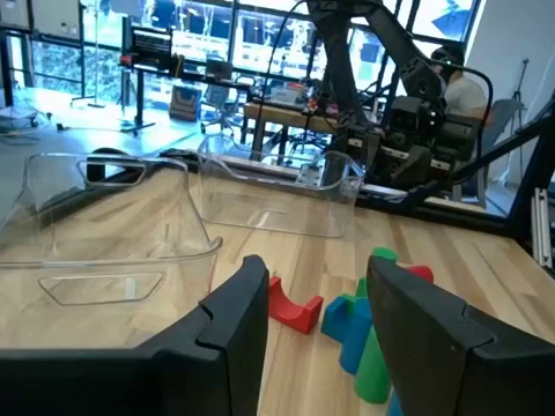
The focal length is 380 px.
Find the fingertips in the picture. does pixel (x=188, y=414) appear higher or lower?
lower

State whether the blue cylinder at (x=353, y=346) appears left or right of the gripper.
right

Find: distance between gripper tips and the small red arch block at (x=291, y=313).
0.278 metres

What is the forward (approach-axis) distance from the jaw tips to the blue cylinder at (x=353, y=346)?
0.171 metres

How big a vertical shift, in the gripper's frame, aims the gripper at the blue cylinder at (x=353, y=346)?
down by 0.166 metres

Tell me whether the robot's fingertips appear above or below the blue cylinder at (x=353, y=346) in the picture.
above

